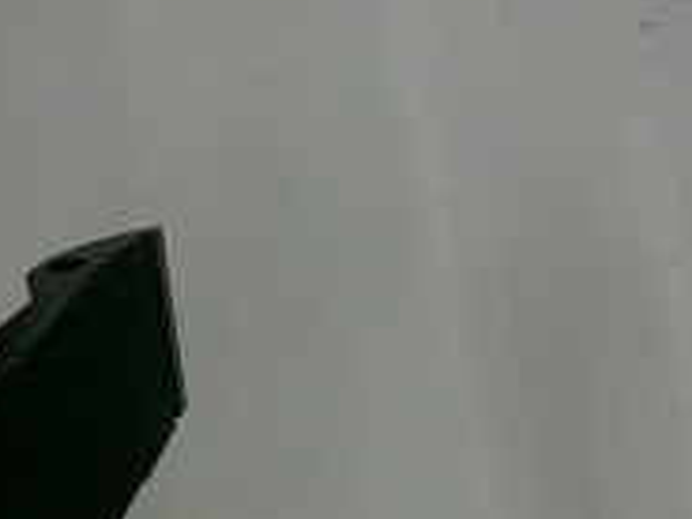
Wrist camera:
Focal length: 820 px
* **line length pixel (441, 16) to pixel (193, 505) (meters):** 0.154
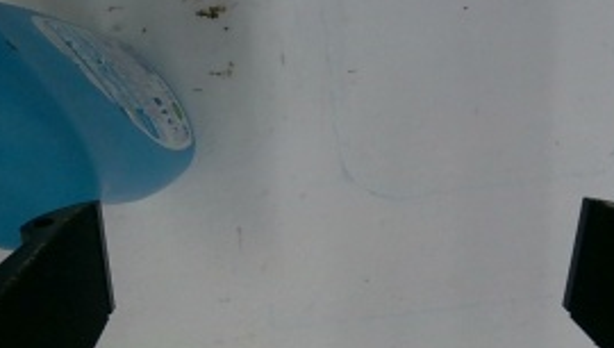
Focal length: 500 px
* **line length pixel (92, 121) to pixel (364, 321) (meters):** 0.208
